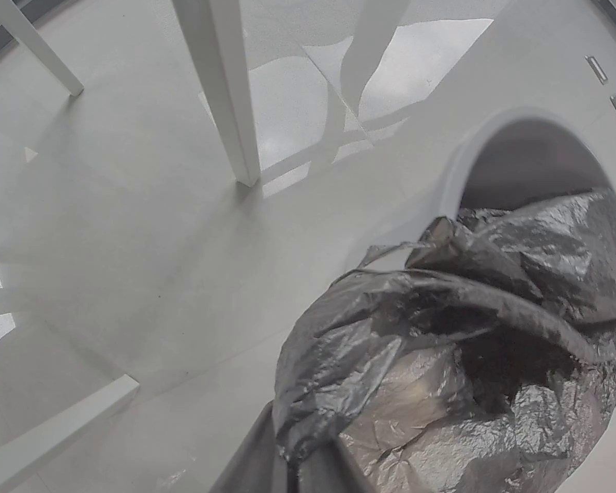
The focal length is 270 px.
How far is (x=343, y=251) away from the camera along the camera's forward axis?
1.183 ft

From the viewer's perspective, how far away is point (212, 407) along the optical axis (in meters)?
0.308

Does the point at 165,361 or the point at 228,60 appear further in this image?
the point at 165,361

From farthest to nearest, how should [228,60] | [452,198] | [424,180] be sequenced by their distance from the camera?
[424,180], [228,60], [452,198]

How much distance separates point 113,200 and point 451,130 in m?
0.549

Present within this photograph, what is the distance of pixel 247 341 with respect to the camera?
1.074ft

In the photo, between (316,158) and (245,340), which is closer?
(245,340)

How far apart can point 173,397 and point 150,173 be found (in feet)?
1.035

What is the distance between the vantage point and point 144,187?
0.335 metres

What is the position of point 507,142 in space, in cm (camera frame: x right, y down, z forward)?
(13.6, -7.1, 15.4)

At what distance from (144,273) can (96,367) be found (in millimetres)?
160

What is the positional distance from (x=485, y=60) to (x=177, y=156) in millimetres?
647

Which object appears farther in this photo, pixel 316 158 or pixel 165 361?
pixel 316 158

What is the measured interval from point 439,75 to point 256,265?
0.474 m

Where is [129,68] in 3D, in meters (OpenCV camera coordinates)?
(-0.303, -0.320, 0.358)

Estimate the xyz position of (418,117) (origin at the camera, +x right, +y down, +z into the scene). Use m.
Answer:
(0.185, -0.214, 0.409)

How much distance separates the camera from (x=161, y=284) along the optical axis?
32.1cm

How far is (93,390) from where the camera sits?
0.285 meters

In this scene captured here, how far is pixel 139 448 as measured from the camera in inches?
11.13

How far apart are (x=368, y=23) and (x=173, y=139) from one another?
1.390 feet

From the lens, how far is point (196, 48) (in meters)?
0.133

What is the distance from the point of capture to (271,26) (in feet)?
1.317

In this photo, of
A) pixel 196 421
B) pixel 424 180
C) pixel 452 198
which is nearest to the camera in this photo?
pixel 452 198
